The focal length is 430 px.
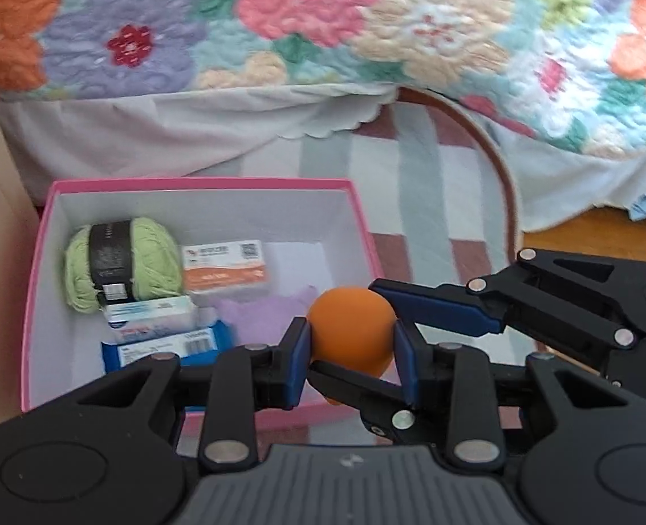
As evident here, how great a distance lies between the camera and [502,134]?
18.53 inches

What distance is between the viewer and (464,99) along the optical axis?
44.6 centimetres

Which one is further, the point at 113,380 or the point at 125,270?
the point at 125,270

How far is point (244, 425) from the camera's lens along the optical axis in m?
0.072

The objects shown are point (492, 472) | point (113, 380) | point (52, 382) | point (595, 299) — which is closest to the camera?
point (492, 472)

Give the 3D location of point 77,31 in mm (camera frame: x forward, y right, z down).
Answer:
(282, -216, -192)

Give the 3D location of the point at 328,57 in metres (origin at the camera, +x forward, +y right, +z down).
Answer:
(0.425, 0.004, -0.221)

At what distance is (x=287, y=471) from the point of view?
5.9 centimetres

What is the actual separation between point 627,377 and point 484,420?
79 mm

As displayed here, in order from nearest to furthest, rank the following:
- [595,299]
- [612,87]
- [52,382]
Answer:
[595,299]
[52,382]
[612,87]

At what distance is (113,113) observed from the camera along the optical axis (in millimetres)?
372

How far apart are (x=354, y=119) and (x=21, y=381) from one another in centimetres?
45.7

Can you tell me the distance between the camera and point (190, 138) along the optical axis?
43.9cm

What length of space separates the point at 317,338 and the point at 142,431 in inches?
3.56

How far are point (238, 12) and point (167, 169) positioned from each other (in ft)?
0.628

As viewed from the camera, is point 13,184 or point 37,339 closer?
point 37,339

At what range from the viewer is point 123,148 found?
41.5cm

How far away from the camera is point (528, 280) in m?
0.158

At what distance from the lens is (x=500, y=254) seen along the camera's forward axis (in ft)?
1.783

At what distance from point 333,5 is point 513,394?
397mm

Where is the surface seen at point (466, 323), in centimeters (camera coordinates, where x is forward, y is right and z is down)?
(16.1, 5.6, 2.5)

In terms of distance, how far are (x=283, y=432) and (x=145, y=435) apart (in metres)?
0.331

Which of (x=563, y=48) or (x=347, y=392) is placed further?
(x=563, y=48)
